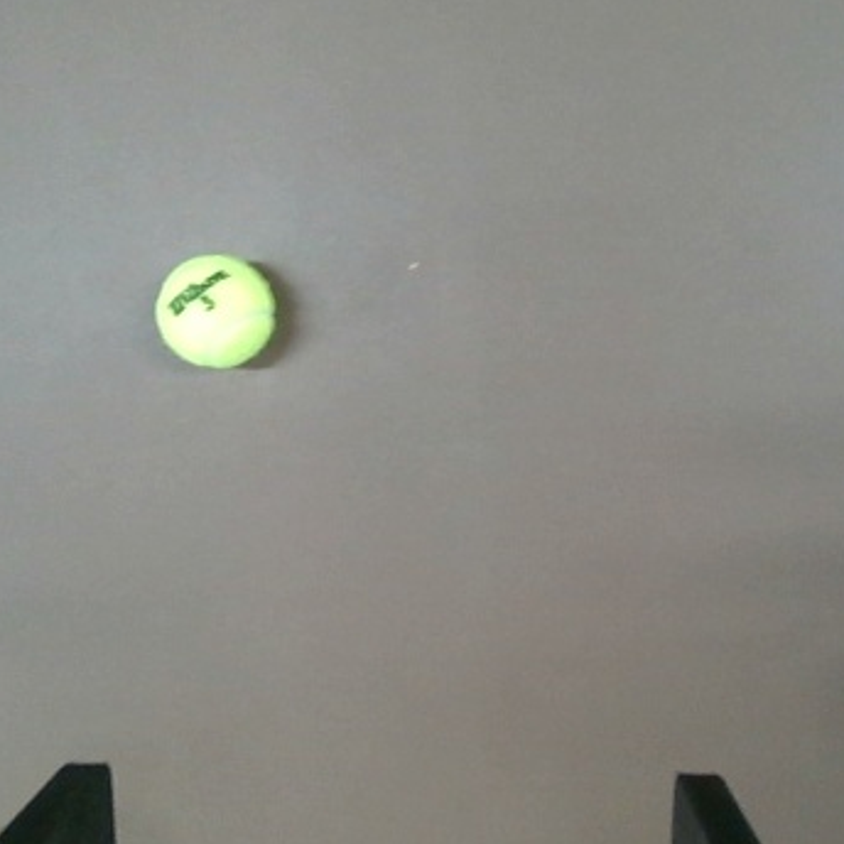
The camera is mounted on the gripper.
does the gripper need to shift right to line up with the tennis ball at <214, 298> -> nope
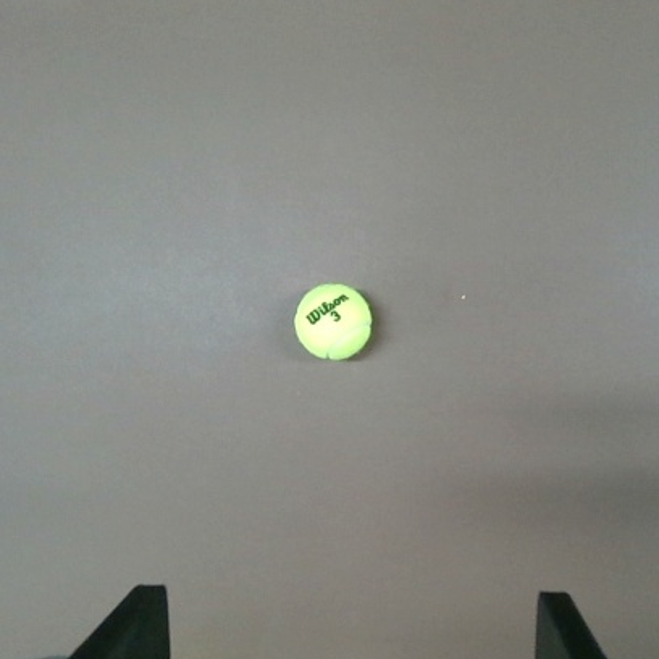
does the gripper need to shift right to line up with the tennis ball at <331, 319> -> nope
